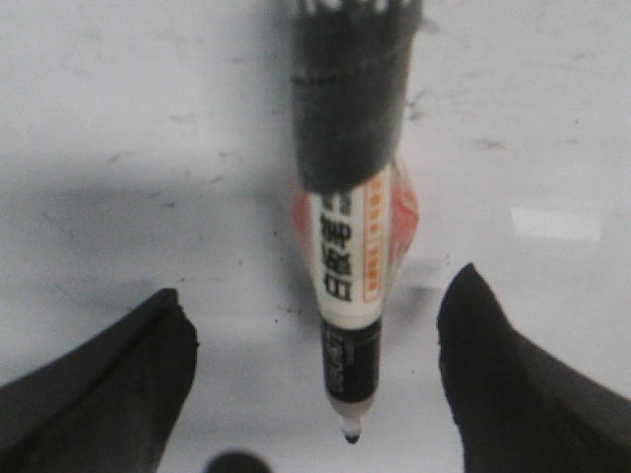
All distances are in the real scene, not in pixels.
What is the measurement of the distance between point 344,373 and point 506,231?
0.054 m

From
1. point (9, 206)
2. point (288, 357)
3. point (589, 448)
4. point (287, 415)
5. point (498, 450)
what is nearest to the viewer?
point (589, 448)

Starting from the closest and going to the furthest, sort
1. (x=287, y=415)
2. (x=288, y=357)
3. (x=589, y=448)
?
(x=589, y=448) < (x=288, y=357) < (x=287, y=415)

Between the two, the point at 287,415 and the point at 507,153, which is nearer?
the point at 507,153

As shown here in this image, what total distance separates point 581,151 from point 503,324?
43 mm

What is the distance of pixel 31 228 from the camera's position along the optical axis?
0.441 feet

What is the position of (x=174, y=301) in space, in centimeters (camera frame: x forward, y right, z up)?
(11.4, -3.3, -2.0)

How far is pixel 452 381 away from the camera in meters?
0.115

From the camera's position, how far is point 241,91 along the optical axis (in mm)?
105

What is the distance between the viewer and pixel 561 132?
0.106 meters

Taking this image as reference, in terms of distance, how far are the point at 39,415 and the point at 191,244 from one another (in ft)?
0.224

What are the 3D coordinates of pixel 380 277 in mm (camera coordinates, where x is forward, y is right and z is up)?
(102, 13, -13)

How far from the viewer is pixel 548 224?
0.121 meters

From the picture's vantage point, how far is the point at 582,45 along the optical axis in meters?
0.095

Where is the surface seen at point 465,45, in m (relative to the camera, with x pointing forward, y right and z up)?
(0.096, 0.029, 0.033)

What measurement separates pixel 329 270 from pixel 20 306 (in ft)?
0.376

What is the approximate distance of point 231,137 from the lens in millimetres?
112

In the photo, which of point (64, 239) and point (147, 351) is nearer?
point (147, 351)

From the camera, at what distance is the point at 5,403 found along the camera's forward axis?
72 mm

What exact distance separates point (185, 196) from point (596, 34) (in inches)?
3.81

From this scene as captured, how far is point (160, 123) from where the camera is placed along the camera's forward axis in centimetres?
11.1

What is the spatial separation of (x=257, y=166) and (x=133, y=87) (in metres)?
0.032

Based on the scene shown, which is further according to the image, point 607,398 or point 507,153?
point 507,153
